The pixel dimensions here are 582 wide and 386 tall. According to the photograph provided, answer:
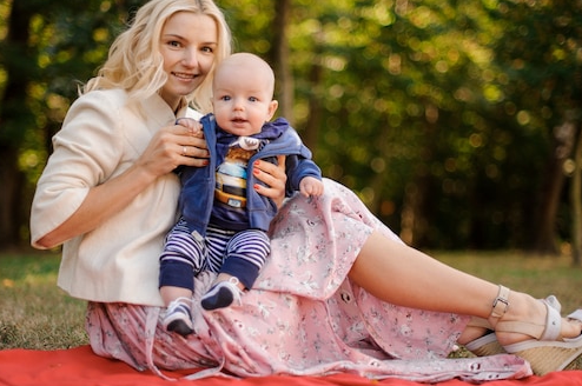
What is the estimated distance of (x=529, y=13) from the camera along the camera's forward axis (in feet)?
26.0

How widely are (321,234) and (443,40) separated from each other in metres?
10.7

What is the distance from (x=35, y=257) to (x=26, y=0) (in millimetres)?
3129

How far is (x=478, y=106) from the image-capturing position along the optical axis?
44.7ft

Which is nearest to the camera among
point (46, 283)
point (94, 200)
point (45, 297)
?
point (94, 200)

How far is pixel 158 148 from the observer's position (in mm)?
2732

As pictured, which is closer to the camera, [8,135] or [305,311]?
[305,311]

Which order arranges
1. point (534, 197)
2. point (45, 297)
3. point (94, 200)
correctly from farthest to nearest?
point (534, 197) → point (45, 297) → point (94, 200)

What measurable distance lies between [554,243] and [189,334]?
33.6 ft

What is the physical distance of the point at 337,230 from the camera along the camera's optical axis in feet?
9.24

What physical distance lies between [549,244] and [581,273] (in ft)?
12.5

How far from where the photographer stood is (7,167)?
32.5 ft

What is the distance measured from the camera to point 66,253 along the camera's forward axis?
9.37ft

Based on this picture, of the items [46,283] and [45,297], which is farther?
[46,283]

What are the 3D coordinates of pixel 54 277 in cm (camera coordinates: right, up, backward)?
(-202, -72, -645)

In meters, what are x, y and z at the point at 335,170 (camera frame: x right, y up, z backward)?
(0.95, 0.49, -16.11)

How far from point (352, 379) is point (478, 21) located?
34.9 feet

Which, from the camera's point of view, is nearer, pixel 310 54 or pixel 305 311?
pixel 305 311

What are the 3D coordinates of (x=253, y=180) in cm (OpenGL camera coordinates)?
(-14, 5, -277)

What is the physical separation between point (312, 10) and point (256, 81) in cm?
1121

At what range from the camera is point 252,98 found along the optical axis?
9.32 ft

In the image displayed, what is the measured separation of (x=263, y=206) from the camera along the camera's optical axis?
2.77m

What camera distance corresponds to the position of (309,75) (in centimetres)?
1450
